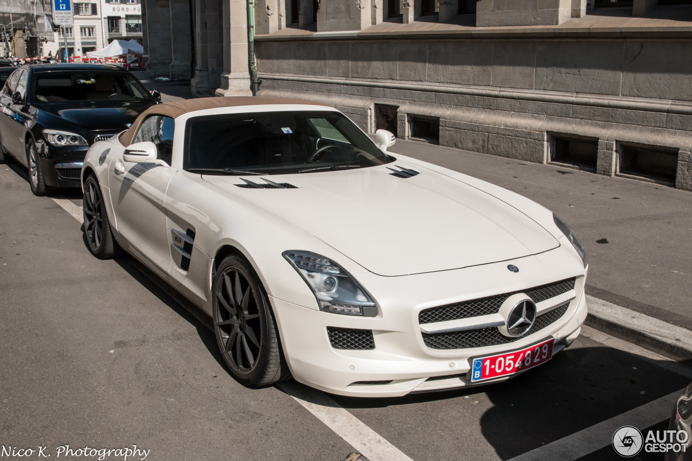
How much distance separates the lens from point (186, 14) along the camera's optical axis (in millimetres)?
30500

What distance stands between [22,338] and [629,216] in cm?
585

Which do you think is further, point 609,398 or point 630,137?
point 630,137

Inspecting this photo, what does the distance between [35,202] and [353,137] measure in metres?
4.87

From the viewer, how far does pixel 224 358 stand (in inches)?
154

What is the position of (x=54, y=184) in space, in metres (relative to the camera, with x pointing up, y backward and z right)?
(0.54, -8.22, -3.45)

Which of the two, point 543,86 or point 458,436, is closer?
point 458,436

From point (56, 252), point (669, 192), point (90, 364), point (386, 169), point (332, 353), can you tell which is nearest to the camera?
point (332, 353)

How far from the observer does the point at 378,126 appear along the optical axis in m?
13.7

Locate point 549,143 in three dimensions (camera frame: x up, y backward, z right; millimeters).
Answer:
(1259, -10039, 2945)

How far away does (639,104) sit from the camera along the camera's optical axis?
883 centimetres

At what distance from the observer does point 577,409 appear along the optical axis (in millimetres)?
3584

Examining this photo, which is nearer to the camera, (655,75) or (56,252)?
(56,252)

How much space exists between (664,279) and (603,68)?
4741 mm

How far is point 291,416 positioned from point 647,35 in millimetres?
7423

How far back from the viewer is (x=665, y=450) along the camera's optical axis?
276 centimetres

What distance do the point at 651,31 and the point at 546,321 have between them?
6424mm

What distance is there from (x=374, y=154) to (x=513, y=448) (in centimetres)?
263

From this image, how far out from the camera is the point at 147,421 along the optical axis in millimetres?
3387

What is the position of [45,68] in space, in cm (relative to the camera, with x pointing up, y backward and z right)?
(221, -948, -411)

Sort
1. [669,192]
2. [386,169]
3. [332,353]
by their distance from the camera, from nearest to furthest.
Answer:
1. [332,353]
2. [386,169]
3. [669,192]

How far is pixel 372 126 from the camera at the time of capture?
1362 centimetres

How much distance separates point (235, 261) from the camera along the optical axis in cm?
366
